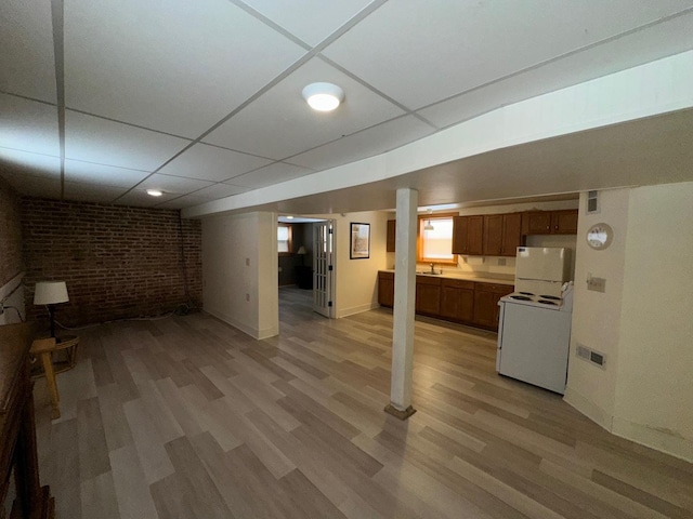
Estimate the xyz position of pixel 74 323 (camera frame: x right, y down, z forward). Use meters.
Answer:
(-4.76, 1.13, 4.79)

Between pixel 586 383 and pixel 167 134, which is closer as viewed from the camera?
pixel 167 134

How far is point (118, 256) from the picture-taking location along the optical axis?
518 centimetres

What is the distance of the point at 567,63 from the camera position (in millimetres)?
1031

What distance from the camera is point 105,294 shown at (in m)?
5.07

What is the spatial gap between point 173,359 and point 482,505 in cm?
367

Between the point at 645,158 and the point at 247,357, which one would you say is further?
the point at 247,357

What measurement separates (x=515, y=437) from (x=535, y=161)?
2.15 metres

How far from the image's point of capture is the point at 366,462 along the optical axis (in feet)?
6.47

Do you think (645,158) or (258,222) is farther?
(258,222)

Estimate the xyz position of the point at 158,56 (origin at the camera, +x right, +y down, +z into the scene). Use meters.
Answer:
(-0.70, -0.76, 1.02)

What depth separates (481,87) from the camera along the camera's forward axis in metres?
1.20

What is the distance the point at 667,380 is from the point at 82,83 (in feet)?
13.5

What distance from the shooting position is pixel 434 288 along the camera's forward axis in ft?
17.7

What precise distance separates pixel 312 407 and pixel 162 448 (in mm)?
1195

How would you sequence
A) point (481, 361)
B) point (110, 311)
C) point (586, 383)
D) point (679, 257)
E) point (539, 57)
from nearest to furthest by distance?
point (539, 57) → point (679, 257) → point (586, 383) → point (481, 361) → point (110, 311)

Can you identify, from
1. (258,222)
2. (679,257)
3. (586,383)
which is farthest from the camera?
(258,222)

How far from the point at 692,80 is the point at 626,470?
244 cm

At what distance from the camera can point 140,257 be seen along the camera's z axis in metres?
5.41

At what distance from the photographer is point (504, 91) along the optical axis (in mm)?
1230

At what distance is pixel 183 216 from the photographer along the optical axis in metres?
5.71

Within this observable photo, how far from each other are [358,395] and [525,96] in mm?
2749

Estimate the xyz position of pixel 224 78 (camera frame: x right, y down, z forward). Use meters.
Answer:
(-0.51, -0.76, 1.15)
